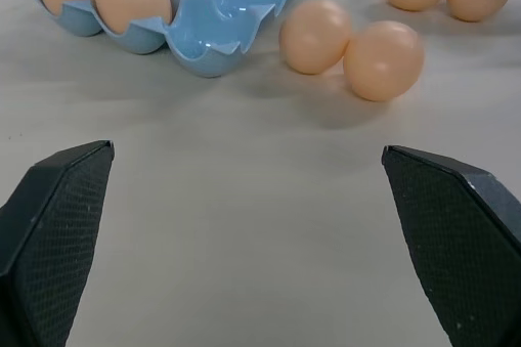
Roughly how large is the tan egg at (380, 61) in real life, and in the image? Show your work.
True size ~ 3.8 cm
Opposite edges: (344, 61), (423, 61)
Size in pixels = 423 - 344 = 79 px
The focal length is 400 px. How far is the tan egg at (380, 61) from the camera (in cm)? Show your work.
Depth = focal length * true size / size in pixels = 400 * 3.8 / 79 = 19.2 cm
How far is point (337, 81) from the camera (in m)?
0.225
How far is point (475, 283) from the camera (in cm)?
6.6
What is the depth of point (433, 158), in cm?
8.3
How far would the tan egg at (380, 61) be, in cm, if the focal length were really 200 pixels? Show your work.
Depth = focal length * true size / size in pixels = 200 * 3.8 / 79 = 9.6 cm
